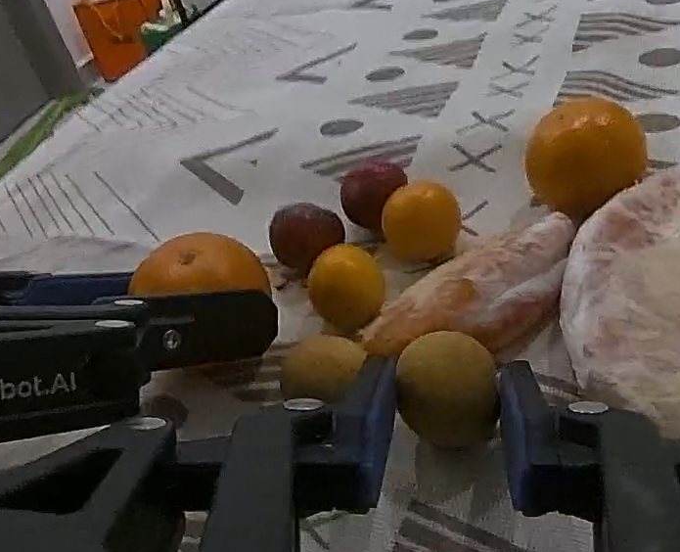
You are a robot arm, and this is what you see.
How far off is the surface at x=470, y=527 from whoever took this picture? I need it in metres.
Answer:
Around 0.156m.
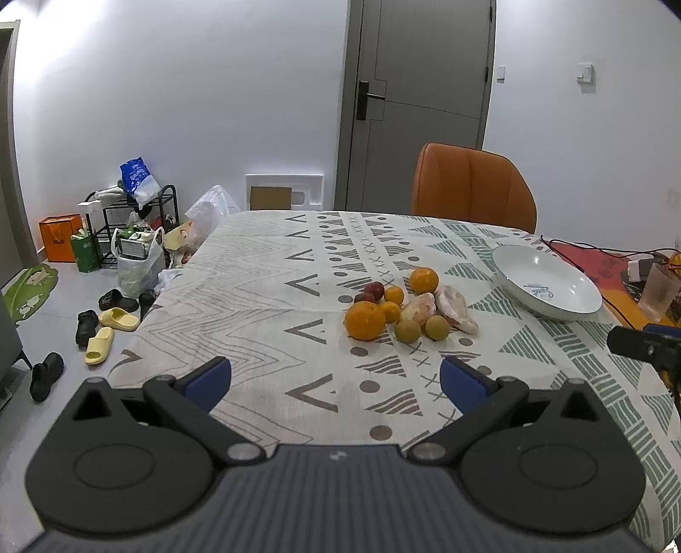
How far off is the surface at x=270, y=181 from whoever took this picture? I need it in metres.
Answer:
Around 1.711m.
